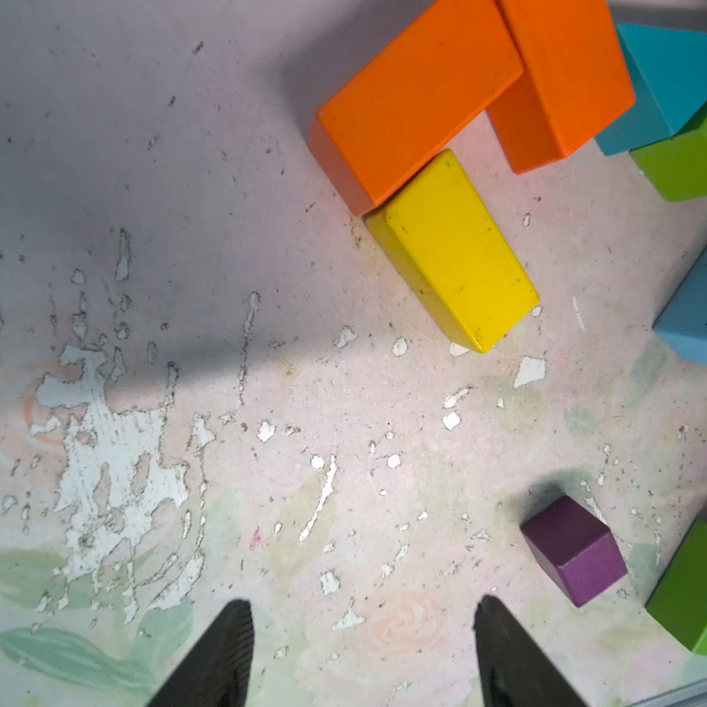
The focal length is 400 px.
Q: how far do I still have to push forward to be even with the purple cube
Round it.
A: 7 centimetres
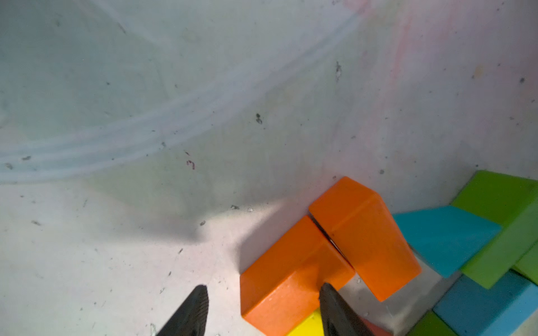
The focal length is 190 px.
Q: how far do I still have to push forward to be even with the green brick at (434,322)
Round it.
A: 3 centimetres
